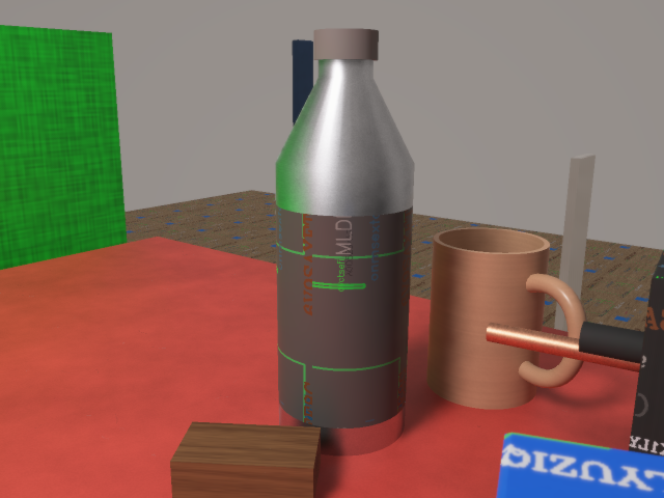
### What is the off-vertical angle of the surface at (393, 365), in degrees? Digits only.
0

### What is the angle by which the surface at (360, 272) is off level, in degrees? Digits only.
90

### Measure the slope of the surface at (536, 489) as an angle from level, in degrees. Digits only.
0

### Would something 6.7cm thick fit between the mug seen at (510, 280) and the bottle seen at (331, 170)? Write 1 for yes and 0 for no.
0

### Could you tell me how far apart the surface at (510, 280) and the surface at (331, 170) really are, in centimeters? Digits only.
12.5

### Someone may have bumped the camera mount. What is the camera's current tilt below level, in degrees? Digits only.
14

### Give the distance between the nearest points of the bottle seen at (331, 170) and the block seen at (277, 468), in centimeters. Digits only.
0.6

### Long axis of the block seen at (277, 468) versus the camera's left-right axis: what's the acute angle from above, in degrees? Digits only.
4

